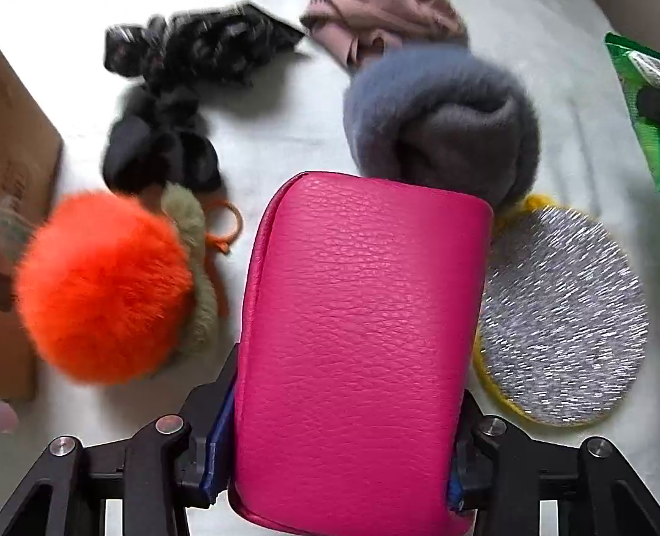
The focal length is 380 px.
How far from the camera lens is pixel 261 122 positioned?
17.5 centimetres

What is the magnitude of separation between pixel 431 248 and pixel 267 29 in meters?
0.160

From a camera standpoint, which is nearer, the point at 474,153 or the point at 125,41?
the point at 474,153

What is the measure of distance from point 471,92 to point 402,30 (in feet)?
0.336

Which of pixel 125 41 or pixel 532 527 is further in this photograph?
pixel 125 41

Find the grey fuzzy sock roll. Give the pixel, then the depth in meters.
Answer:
[442, 123], 0.115 meters

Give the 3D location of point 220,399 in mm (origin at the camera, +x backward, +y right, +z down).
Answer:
(-86, -27, 33)

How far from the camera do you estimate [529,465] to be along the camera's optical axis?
6.1cm

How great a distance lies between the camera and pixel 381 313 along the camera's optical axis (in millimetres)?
79

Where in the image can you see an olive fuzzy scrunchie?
[201,264]

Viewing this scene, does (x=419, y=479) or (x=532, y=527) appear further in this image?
(x=419, y=479)

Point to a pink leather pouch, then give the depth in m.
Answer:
[363,350], 0.078 m

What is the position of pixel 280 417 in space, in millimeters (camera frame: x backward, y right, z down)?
(-78, -11, 33)

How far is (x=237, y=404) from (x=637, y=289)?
19.6 centimetres

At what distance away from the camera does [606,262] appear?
0.154m

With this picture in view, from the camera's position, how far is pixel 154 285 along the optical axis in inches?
4.18

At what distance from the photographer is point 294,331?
8.1 centimetres

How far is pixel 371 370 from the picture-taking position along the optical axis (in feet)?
0.253

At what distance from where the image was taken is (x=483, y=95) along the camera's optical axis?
111 mm

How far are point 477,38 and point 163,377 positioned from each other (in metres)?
0.276
